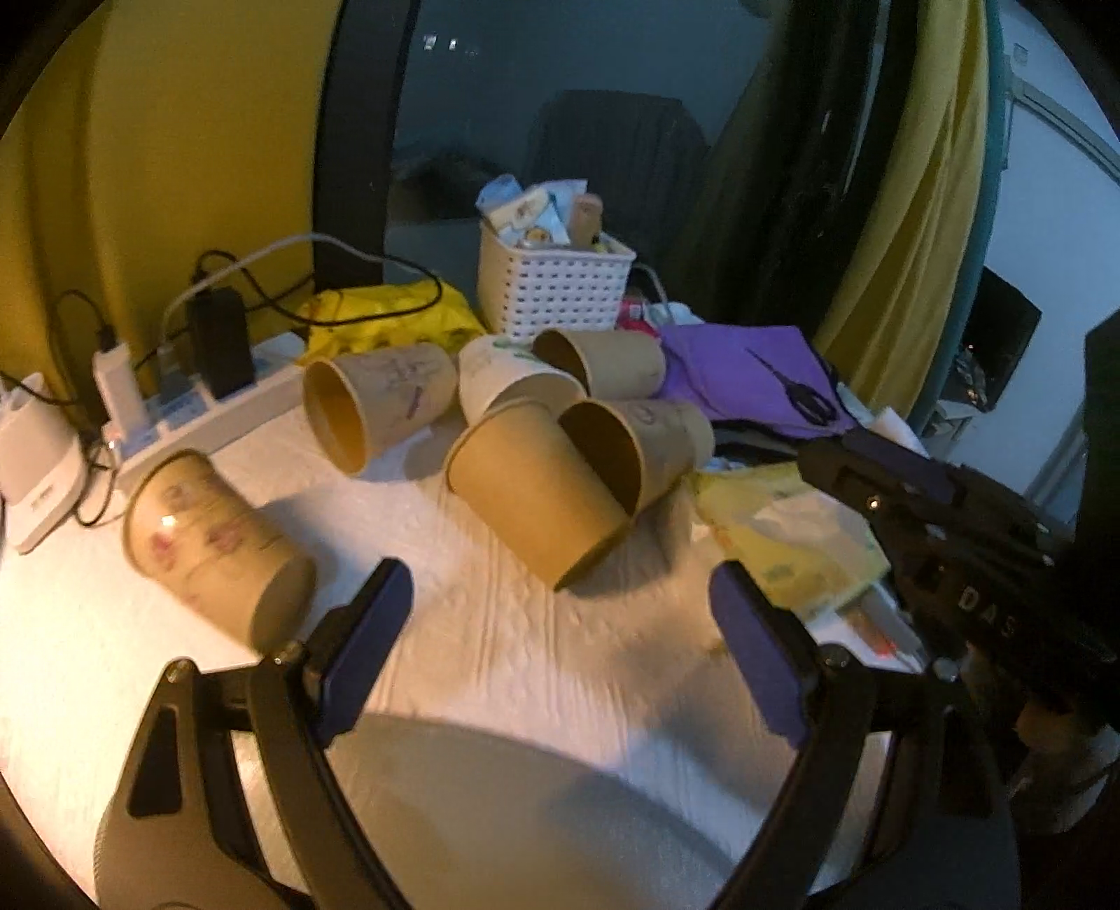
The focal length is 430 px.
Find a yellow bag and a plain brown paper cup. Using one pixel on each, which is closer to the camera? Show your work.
Yellow bag: pixel (810, 551), depth ≈ 17.7 cm
Plain brown paper cup: pixel (515, 465), depth ≈ 20.0 cm
Depths: 17.7 < 20.0
Closer to the camera: yellow bag
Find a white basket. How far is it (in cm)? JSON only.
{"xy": [530, 292], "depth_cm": 28.4}
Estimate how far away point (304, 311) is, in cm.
27.7
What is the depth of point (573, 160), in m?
0.45
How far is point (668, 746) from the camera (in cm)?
15.7
